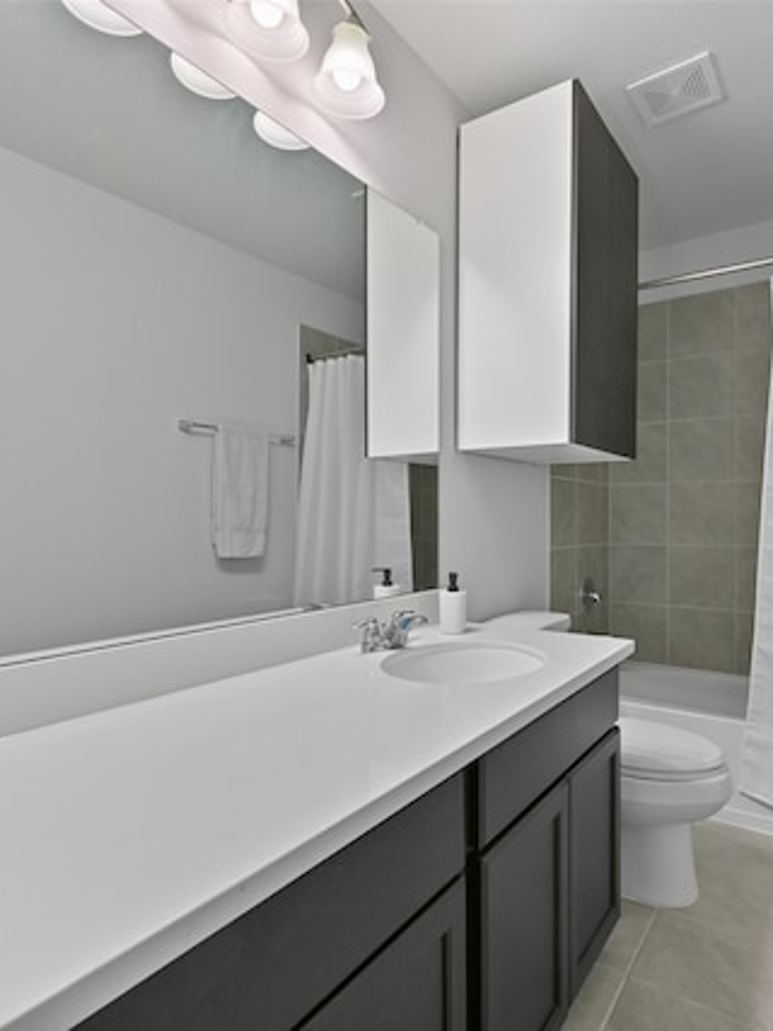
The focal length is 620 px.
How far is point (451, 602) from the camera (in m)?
1.682
